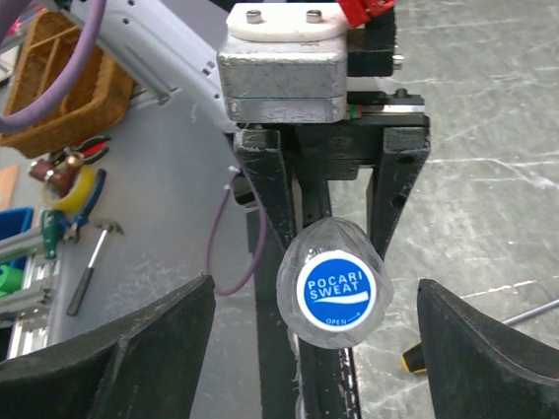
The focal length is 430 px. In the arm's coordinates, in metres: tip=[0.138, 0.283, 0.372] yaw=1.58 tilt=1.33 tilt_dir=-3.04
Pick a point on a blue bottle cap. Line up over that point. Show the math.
Blue bottle cap: at (335, 285)
Going straight down, the gripper lands at: (318, 292)
Offset right in the image ~ 0.006 m
Offset up in the image ~ 0.003 m
Image right, in the arm's axes = (cos(yaw), sin(yaw)) = (cos(1.58), sin(1.58)) = (-0.009, 1.000)
Image up, in the arm's axes = (-sin(yaw), cos(yaw)) = (-1.000, -0.009)
Move = offset right * image right + offset up * image up = 0.006 * (-0.009, 1.000) + 0.003 * (-1.000, -0.009) = (-0.003, 0.006) m
New position = tip + move = (0.138, 0.283) + (-0.003, 0.006) = (0.135, 0.289) m
Length of the move = sqrt((-0.003)**2 + 0.006**2) = 0.007 m
Lined up before the move (within 0.02 m)? 0.007 < 0.02, so yes
